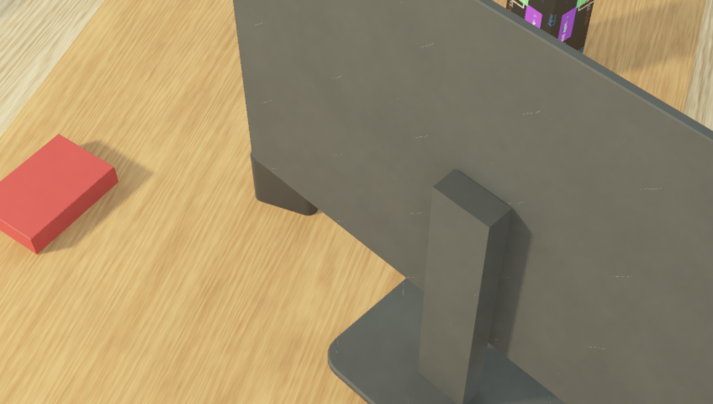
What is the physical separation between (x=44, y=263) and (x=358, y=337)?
340 mm

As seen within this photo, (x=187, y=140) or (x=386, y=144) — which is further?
(x=187, y=140)

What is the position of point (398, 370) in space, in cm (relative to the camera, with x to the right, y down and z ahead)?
(4.0, 15.9, 97.9)

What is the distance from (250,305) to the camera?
3.409 ft

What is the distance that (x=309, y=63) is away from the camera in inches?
33.56

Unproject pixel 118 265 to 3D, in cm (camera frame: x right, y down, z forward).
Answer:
(-24.6, 6.6, 107.1)

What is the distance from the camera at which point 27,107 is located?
121.7cm

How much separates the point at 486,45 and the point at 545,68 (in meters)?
0.048

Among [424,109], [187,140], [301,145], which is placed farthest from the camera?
[187,140]

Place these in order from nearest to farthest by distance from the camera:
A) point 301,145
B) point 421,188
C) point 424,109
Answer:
1. point 424,109
2. point 421,188
3. point 301,145

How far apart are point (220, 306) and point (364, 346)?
15.4 cm

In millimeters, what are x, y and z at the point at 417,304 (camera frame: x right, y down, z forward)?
(60, 101, 1027)

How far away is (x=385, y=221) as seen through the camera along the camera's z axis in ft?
2.997

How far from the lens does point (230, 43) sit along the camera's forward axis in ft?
4.219

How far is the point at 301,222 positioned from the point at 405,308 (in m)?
0.159

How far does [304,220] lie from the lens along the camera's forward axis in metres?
1.108

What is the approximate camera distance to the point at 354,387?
97.0 centimetres

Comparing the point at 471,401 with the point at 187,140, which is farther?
the point at 187,140

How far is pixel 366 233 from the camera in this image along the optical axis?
95.4cm

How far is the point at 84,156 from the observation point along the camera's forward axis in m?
1.131

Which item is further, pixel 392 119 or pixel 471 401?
pixel 471 401

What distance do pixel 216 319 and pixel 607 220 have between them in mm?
471

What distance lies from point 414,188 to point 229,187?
34.7 centimetres
